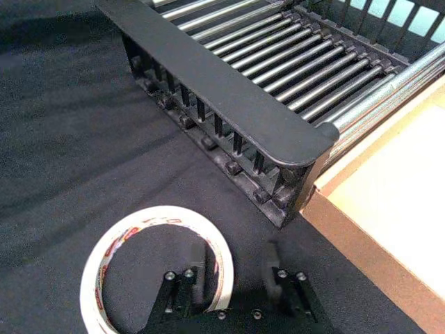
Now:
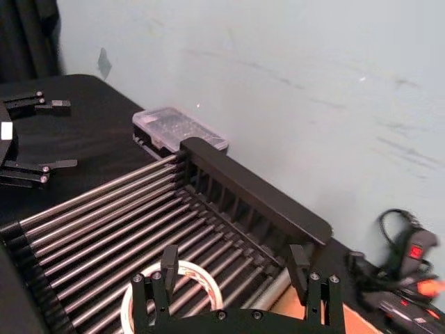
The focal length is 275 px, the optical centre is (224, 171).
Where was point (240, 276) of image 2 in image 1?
[368, 83]
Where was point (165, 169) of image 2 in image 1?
out of view
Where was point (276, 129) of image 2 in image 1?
out of view
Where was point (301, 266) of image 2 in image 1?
on the gripper
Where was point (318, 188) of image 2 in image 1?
out of view
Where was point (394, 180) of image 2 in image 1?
out of view
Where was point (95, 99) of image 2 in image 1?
out of view
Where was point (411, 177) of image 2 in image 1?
out of view
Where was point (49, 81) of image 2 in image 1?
out of view
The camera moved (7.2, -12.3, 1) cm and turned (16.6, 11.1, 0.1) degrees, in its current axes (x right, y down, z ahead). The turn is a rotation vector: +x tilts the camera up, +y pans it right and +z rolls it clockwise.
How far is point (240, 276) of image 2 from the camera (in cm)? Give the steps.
Match in image 1: (368, 83)
Lens distortion: small
With the camera's turn undone = (368, 83) rotated by (-16.6, -11.1, -0.1) degrees = (301, 169)
Shift in y = 169 − 276 = -107 px
Pixels from centre = 169 − 171 = -2 px
Depth = (focal length × move down − pixels from centre × move ahead) ÷ shift = (275 × (-12.3) − (-2) × 1) ÷ (-107) = (-3382.5 − (-2)) ÷ (-107) = -3380.5 ÷ (-107) = 31.6 cm
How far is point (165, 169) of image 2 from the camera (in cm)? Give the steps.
Match in image 1: out of view, so can't triangulate
Depth by eye ≈ 35.6 cm
